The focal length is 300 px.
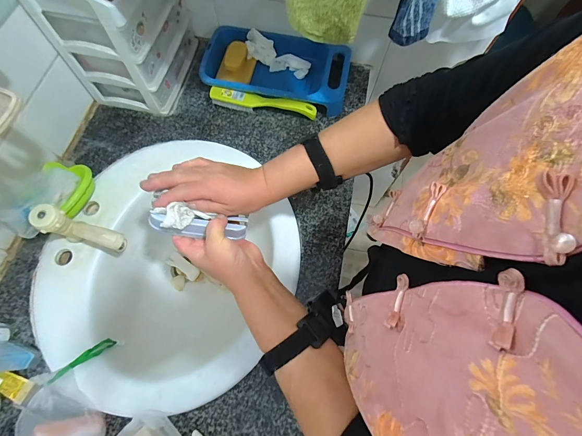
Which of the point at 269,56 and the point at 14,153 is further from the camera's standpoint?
the point at 269,56

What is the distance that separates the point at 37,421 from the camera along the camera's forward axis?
425 mm

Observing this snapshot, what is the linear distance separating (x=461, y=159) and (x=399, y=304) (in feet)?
0.402

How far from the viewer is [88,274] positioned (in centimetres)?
53.7

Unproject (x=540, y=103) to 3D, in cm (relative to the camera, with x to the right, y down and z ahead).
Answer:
(14.9, -6.8, 18.0)

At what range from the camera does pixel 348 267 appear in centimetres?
133.8

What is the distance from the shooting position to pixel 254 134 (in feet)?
2.160

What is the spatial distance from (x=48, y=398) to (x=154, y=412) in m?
0.156

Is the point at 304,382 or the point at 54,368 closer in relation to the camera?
the point at 304,382

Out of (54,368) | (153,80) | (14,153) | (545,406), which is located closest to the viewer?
(545,406)

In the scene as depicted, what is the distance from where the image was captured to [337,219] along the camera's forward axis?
23.11 inches

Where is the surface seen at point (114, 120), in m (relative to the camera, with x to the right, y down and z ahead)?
(-0.389, -0.215, 0.664)

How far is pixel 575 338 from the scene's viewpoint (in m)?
0.131

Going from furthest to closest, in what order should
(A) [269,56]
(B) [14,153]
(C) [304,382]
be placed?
(A) [269,56], (B) [14,153], (C) [304,382]

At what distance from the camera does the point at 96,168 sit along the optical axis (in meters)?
0.618

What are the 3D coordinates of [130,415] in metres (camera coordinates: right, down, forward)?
(-0.243, 0.300, 0.457)

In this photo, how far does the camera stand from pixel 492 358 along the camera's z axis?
15.4 cm

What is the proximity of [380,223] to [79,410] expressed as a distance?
51.2 cm

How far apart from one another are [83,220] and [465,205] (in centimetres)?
62.0

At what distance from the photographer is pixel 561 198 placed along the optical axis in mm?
151

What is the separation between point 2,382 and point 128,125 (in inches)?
19.78

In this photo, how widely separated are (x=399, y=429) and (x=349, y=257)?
117.4cm

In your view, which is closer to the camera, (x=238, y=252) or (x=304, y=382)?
(x=304, y=382)
